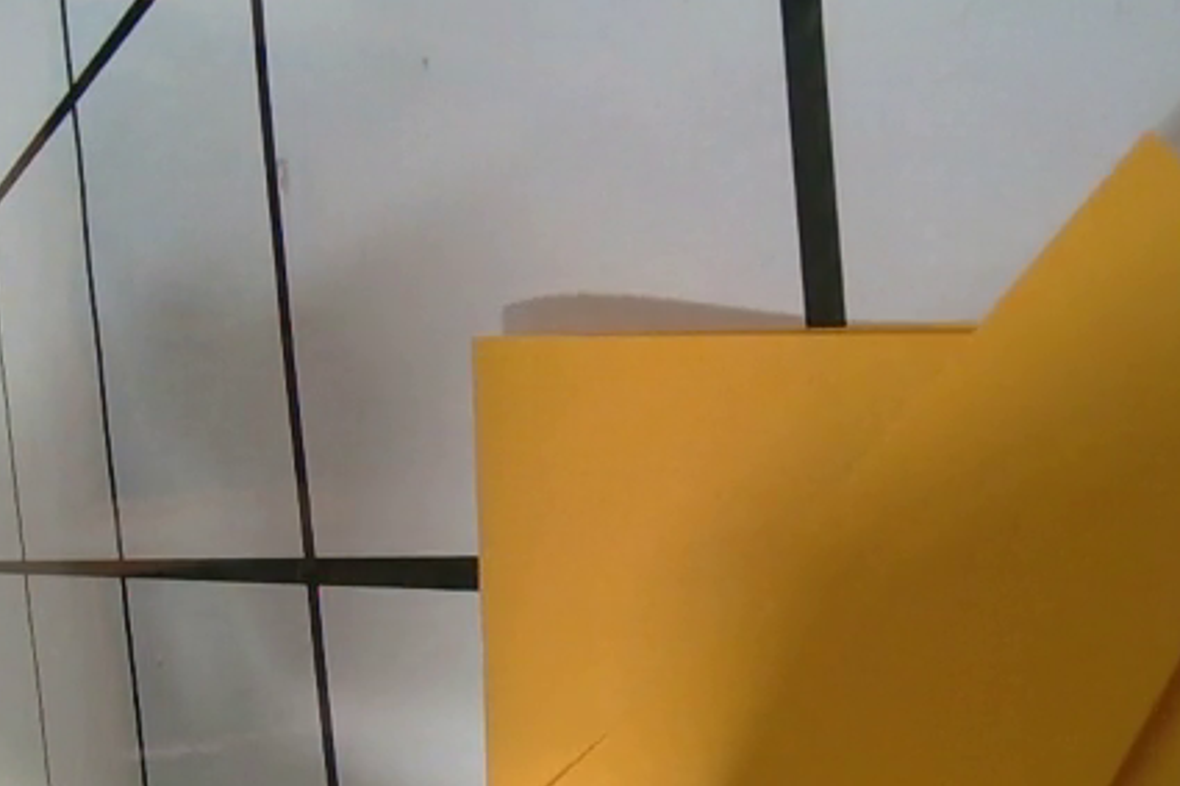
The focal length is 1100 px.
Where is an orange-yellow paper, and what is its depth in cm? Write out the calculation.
Pixel: (878, 723)
Edges: (740, 495), (1136, 731)
Size in pixels = sqrt((1136 - 740)^2 + (731 - 495)^2) = 461 px
Real size ≈ 3.4 cm
Depth = focal length * real size / size in pixels = 1100 * 3.4 / 461 = 8.1 cm
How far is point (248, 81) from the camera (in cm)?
15.9
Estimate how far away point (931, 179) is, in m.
0.07
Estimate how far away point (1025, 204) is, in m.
0.07
